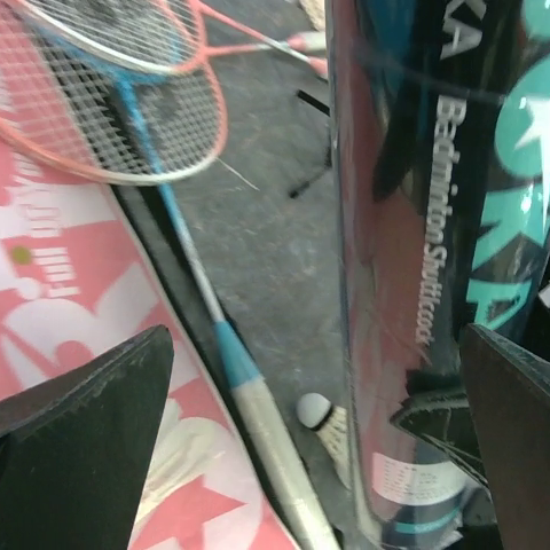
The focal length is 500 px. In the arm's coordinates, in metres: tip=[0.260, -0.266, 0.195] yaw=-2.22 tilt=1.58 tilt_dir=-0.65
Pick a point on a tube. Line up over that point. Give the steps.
Tube: pixel (402, 275)
Spot straight below the gripper: (316, 338)
Offset right in the picture: about 0.000 m
Offset up in the picture: about 0.006 m
Picture right, in the arm's axes = (cos(yaw), sin(yaw)) = (cos(-2.22), sin(-2.22)) = (-0.605, -0.797)
Picture up, in the arm's axes = (-sin(yaw), cos(yaw)) = (0.797, -0.605)
Move = offset right * picture right + offset up * picture up = 0.000 * (-0.605, -0.797) + 0.006 * (0.797, -0.605) = (0.005, -0.004) m
Target = tip + move = (0.260, -0.266) + (0.005, -0.004) = (0.265, -0.270) m
Distance to move = sqrt(0.005^2 + (-0.004)^2) = 0.006 m
Lined up to begin with (within 0.02 m)? 0.006 < 0.02, so yes
